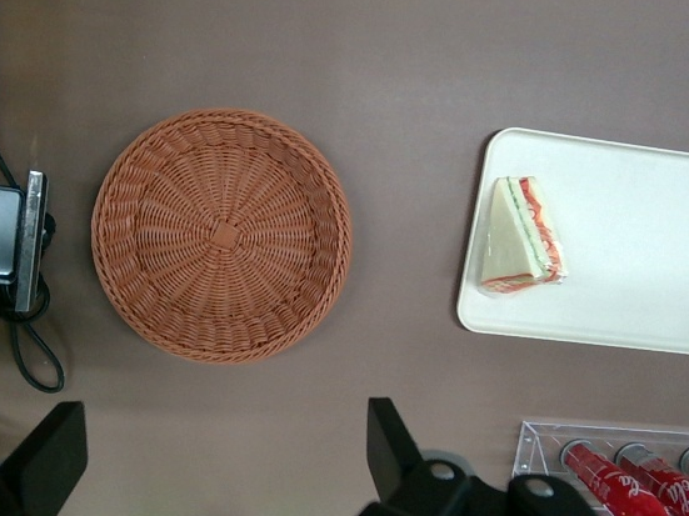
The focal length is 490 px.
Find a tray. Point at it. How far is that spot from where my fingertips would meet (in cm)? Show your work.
Where the fingertips would meet: at (256, 397), depth ≈ 16.3 cm
Tray: at (627, 249), depth ≈ 63.8 cm
Ahead = object depth − fingertip depth = 63.8 − 16.3 = 47.5 cm
Right of the fingertips ≈ 45.5 cm
Down from the fingertips ≈ -4.4 cm
Distance = √(ahead² + right² + down²) = √(47.5² + 45.5² + (-4.4)²) = 65.9 cm
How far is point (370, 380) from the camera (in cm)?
65.1
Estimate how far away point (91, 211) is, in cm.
59.0
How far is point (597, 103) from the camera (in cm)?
60.6
